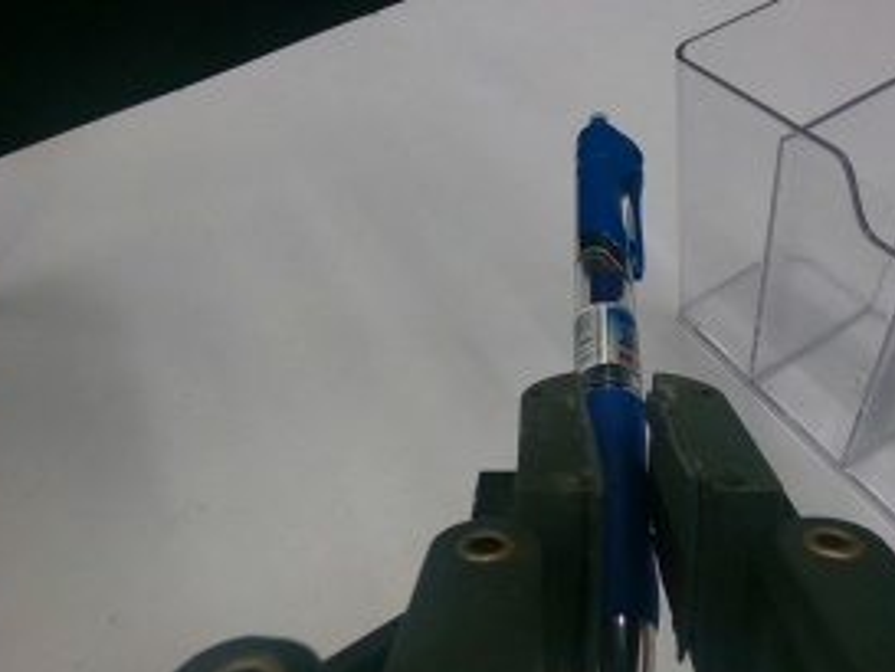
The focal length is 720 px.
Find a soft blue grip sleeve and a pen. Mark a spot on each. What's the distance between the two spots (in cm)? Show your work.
Soft blue grip sleeve: at (614, 401), depth ≈ 9.8 cm
Pen: at (608, 155), depth ≈ 16.4 cm
Gap in the image plane ≈ 5.6 cm
Depth gap = 16.4 - 9.8 = 6.6 cm
Total distance = sqrt(gap in the image plane^2 + depth gap^2) = sqrt(5.6^2 + 6.6^2) = 8.7 cm
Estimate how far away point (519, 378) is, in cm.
25.6
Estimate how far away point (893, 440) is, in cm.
18.8
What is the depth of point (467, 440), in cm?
24.2
